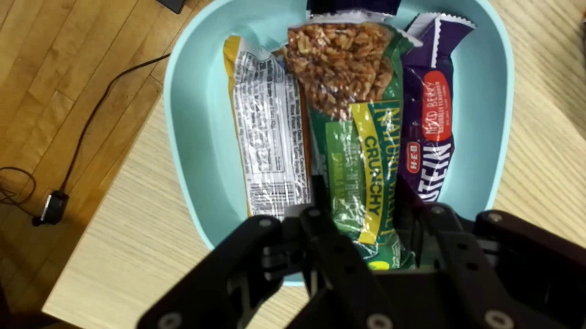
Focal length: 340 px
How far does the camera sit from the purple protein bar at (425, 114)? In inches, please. 6.9 inches
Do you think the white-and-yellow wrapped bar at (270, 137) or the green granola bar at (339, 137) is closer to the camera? the green granola bar
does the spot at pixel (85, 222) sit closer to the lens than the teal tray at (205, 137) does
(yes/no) no
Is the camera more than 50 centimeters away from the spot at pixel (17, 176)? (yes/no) yes
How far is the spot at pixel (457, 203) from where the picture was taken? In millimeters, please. 230 millimeters
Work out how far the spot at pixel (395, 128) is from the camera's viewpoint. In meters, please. 0.142 meters
